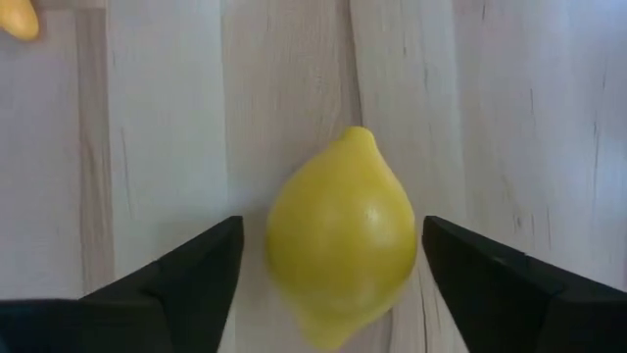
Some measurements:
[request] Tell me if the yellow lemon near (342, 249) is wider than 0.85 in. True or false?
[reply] true
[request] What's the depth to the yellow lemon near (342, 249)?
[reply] Maybe 8.3 cm.
